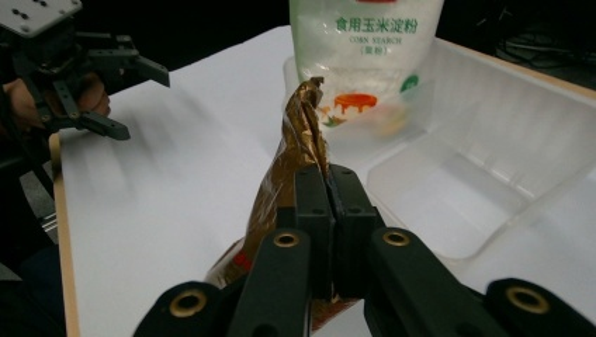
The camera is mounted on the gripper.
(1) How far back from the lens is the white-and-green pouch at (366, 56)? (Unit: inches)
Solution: 10.8 inches
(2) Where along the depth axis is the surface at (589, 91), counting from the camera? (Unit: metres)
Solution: 0.361 metres
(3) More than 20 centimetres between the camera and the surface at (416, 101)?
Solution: yep
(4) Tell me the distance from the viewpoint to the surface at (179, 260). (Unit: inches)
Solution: 10.5 inches
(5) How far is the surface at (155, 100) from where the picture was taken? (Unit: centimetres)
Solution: 45.4 centimetres
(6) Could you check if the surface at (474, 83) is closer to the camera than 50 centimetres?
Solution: yep
